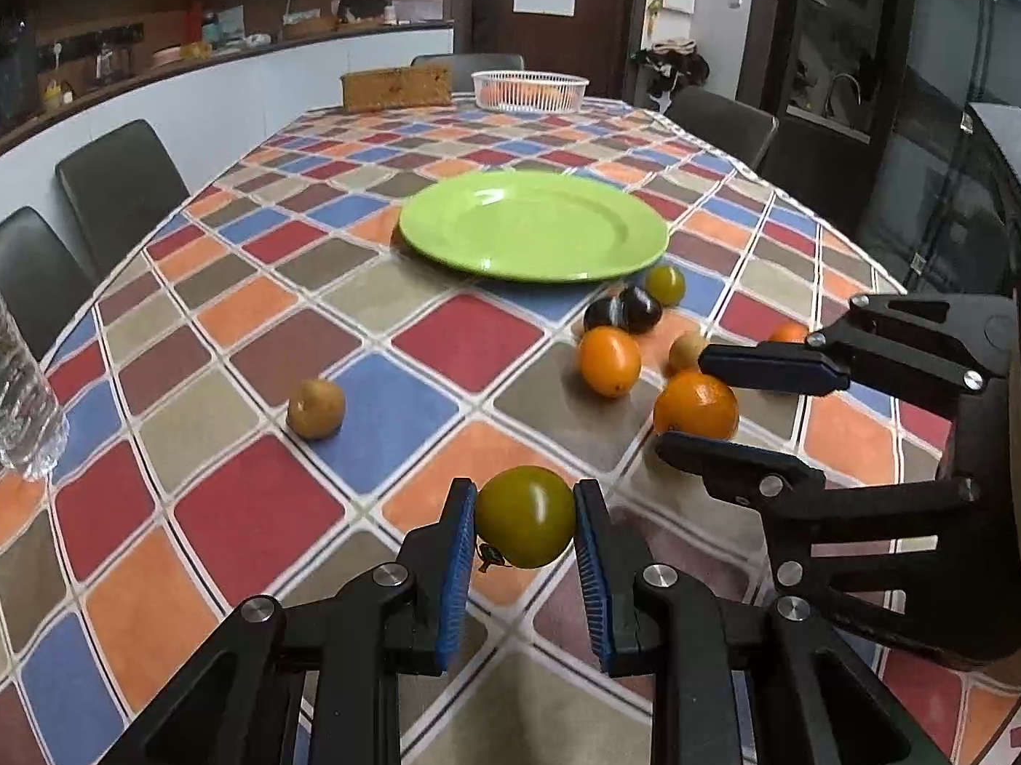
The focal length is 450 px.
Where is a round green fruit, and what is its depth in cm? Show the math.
Position in the image: (525, 517)
Endpoints: (523, 465), (526, 570)
Size in pixels = √((526 - 523)² + (570 - 465)²) = 105 px
Real size ≈ 2.8 cm
Distance from the camera = focal length · real size / size in pixels = 450 · 2.8 / 105 = 12.0 cm
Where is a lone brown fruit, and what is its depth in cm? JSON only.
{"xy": [316, 409], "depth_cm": 18.5}
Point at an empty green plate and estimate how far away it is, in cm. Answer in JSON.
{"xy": [533, 225], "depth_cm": 36.3}
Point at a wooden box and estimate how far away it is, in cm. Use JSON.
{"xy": [394, 86], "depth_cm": 81.6}
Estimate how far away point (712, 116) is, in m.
0.752
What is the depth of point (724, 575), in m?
0.157
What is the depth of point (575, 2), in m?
1.766
